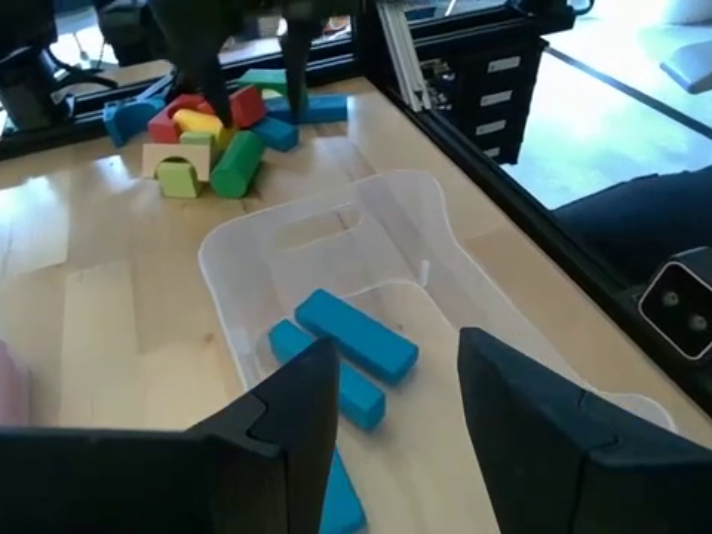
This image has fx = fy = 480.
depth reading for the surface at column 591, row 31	249.0 cm
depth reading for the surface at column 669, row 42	234.8 cm
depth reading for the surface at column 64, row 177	44.1 cm
